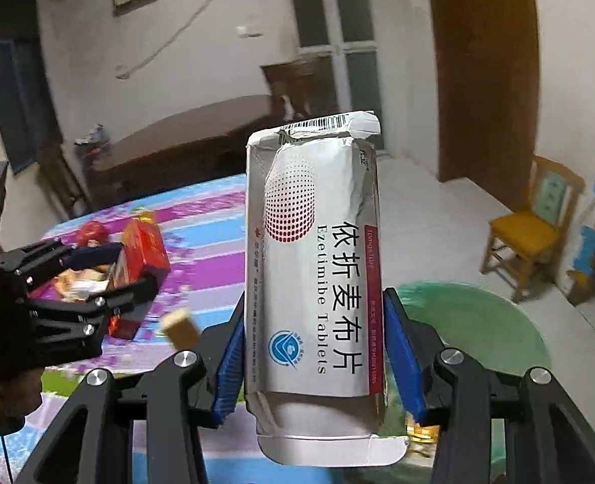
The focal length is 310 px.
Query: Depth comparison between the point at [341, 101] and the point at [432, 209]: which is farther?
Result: the point at [341, 101]
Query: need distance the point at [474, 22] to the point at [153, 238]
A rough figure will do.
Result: approx. 78 in
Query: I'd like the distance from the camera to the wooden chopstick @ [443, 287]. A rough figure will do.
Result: This photo doesn't show any wooden chopstick.
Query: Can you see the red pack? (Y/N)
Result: Y
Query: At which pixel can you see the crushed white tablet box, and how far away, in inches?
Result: [318, 288], 4 in
